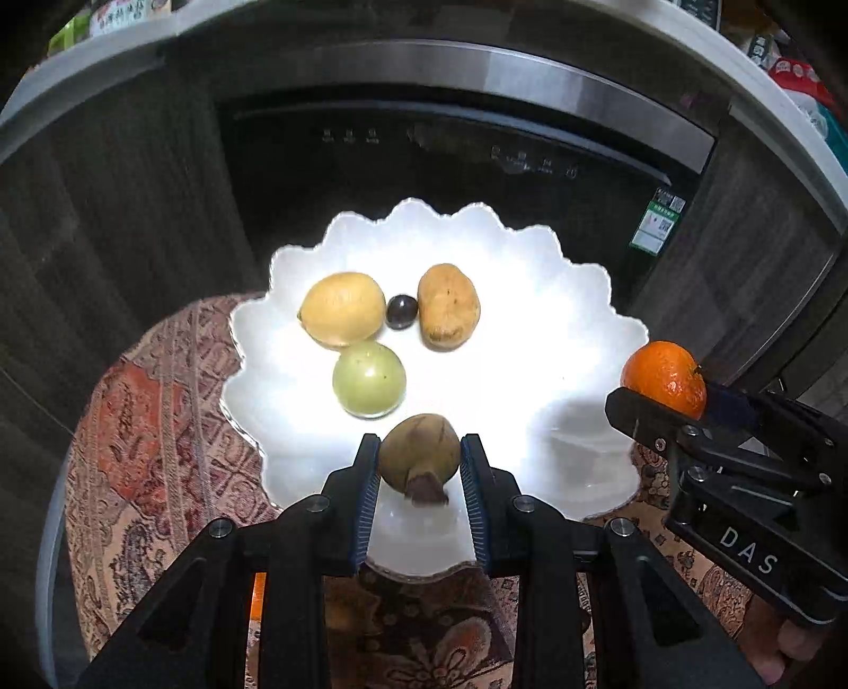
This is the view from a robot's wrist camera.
the green fruit at pixel (369,378) physical width = 5 cm
